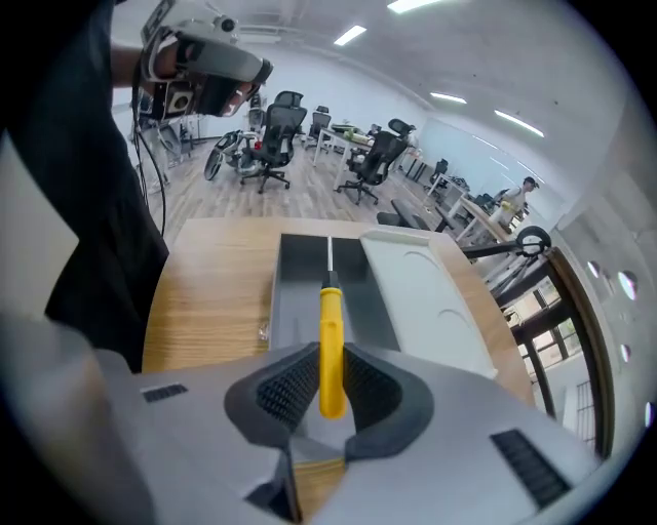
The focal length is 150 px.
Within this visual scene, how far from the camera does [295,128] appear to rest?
1417mm

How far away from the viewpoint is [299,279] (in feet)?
0.745

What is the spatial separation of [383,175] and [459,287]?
2.059 meters

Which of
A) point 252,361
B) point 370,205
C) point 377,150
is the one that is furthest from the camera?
point 370,205

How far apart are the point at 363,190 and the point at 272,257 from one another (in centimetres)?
239.2

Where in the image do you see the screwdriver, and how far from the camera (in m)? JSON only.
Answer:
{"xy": [331, 327], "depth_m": 0.119}

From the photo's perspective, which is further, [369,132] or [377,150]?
[369,132]

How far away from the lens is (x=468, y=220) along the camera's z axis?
3.183 metres

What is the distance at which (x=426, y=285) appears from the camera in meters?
0.194

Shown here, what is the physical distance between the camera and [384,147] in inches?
60.43

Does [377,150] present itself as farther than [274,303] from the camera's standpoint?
Yes

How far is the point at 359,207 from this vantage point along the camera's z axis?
2102 millimetres

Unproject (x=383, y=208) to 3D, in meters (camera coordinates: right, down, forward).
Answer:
(0.837, -0.892, 2.314)

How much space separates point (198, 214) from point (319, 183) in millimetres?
1750

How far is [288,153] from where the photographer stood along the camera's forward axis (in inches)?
61.79

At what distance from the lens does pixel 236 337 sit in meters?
0.160

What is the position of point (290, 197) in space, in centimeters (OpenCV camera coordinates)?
(-50.7, -84.2, 181.2)

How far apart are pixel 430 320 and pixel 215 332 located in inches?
10.23
